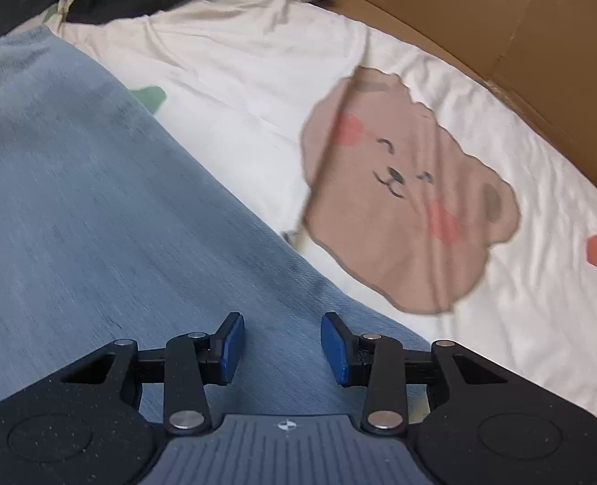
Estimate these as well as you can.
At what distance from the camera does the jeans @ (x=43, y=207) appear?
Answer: Around 155 mm.
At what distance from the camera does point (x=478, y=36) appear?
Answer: Around 361 mm.
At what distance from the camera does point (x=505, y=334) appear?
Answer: Around 184 mm.
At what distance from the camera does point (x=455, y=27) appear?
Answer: Around 383 mm.
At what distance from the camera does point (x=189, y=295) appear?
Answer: Around 159 mm.
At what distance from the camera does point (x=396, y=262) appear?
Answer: Around 199 mm.
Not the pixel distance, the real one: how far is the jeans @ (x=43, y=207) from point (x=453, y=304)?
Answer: Around 253 mm.
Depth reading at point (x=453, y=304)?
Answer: Around 190 mm.
